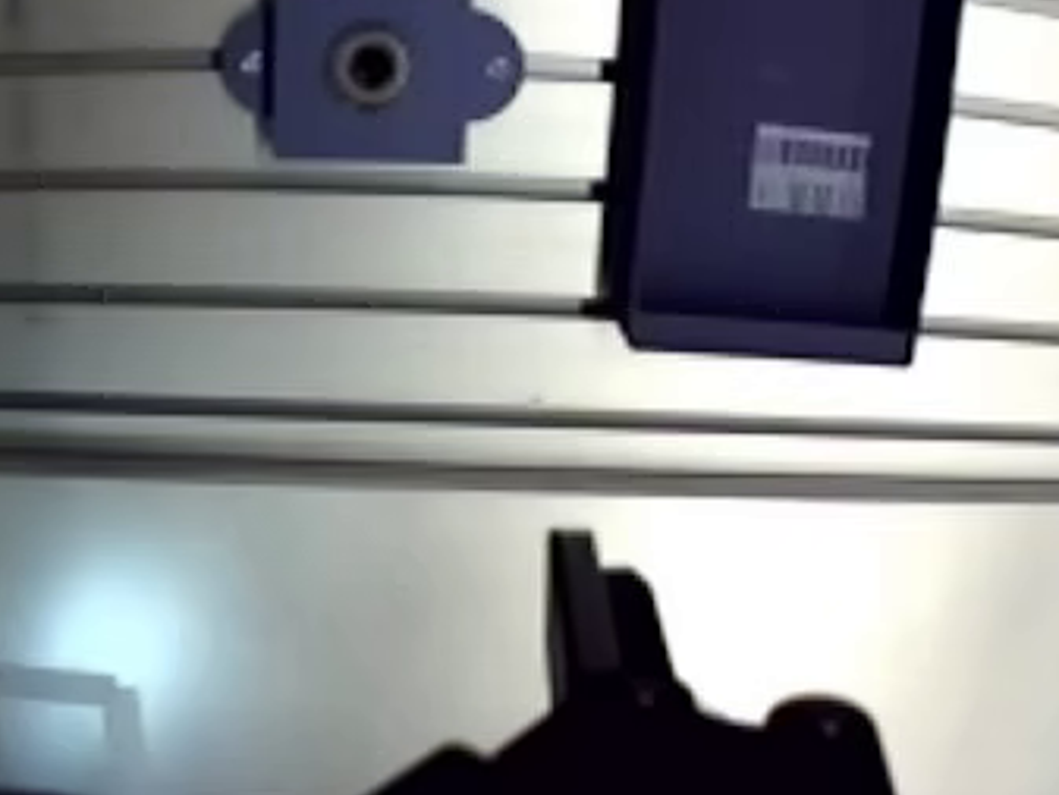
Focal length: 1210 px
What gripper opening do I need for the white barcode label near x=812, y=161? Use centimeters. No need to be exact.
4 cm
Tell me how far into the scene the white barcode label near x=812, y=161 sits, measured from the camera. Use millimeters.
477 mm
